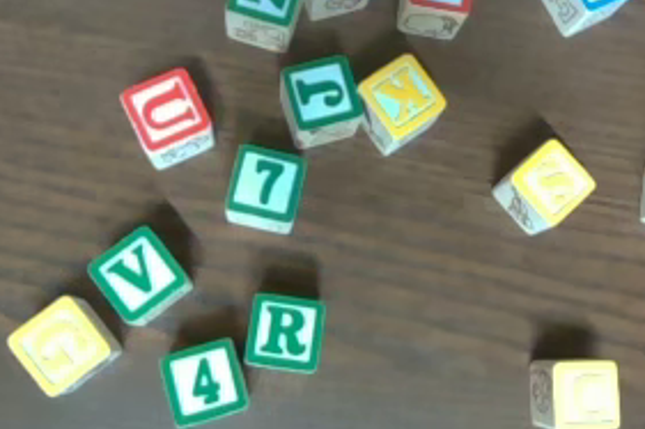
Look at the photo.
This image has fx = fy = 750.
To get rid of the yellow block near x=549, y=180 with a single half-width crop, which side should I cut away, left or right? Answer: Right
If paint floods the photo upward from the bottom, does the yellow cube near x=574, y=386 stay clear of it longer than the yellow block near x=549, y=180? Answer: No
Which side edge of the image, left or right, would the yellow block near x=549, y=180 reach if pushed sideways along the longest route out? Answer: Left
